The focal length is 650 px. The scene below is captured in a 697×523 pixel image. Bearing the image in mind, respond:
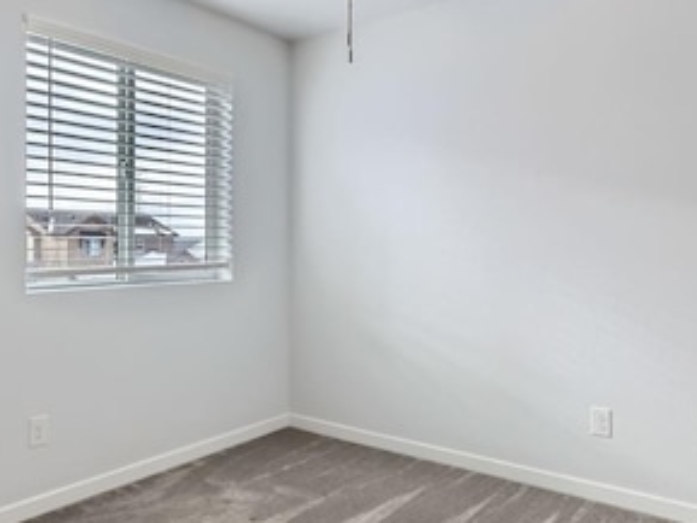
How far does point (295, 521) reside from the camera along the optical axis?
273 centimetres

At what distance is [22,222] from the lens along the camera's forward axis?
2.67 m

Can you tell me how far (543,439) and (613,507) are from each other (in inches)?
15.4

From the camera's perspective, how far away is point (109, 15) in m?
2.97

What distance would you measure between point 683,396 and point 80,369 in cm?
258

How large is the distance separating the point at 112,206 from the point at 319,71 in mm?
1526

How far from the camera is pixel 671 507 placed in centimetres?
281

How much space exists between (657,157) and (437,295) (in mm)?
1223

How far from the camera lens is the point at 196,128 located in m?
3.45

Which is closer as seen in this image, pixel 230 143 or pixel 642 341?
pixel 642 341

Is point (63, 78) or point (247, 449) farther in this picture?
point (247, 449)

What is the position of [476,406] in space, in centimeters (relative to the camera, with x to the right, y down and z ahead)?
(63, 72, 333)

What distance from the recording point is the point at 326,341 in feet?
12.8

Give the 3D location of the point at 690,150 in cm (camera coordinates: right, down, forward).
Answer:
(140, -46, 272)

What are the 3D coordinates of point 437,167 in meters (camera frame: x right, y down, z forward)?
(0.46, -0.50, 3.41)

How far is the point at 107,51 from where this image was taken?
116 inches

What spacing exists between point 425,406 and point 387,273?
0.73 meters

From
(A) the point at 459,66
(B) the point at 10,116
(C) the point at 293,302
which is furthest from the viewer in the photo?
(C) the point at 293,302

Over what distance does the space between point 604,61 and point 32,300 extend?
268 centimetres

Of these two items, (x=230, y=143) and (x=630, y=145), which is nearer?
(x=630, y=145)

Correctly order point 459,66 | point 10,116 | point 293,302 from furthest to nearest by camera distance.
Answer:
point 293,302, point 459,66, point 10,116

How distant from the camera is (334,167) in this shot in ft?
12.5

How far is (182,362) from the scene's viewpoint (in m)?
3.37
